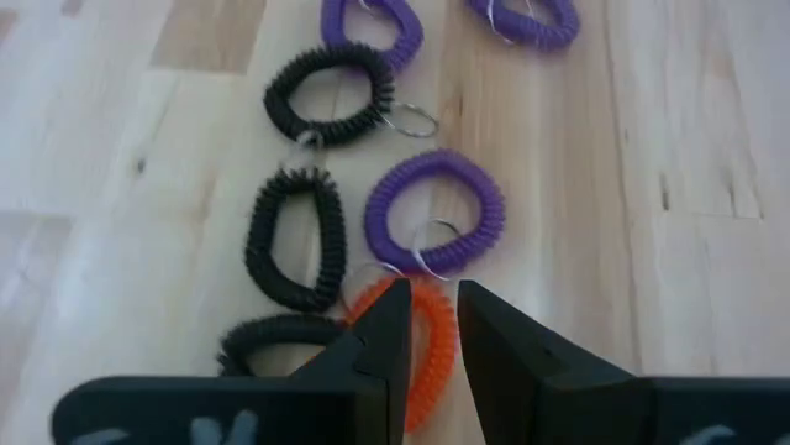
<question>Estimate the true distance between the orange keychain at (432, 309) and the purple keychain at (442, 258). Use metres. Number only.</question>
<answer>0.019</answer>
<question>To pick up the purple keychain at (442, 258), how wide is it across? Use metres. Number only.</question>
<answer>0.053</answer>
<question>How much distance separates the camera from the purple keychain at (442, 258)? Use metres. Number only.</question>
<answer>0.147</answer>
